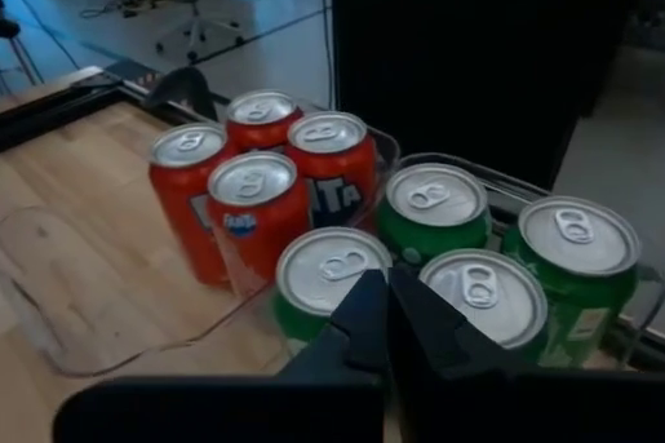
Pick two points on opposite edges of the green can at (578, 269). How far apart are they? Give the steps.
True size ≈ 7.7 cm
Endpoints: (554, 197), (601, 337)
Size in the image = √((601 − 554)² + (337 − 197)²) = 148 px
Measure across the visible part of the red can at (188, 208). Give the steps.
True size ≈ 10.0 cm
Endpoints: (186, 254), (194, 124)
Size in the image = √((194 − 186)² + (254 − 124)²) = 130 px
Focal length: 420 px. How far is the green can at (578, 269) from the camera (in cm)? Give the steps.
Distance = focal length × true size ÷ size in the image = 420 × 7.7 ÷ 148 = 21.9 cm
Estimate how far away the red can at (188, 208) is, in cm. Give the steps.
Distance = focal length × true size ÷ size in the image = 420 × 10.0 ÷ 130 = 32.3 cm
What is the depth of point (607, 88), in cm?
221.3
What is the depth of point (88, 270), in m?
0.38
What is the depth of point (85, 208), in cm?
44.9
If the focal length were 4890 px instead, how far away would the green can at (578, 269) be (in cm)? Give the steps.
Distance = focal length × true size ÷ size in the image = 4890 × 7.7 ÷ 148 = 254.4 cm
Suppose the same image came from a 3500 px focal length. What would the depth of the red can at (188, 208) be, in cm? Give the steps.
Distance = focal length × true size ÷ size in the image = 3500 × 10.0 ÷ 130 = 269.2 cm
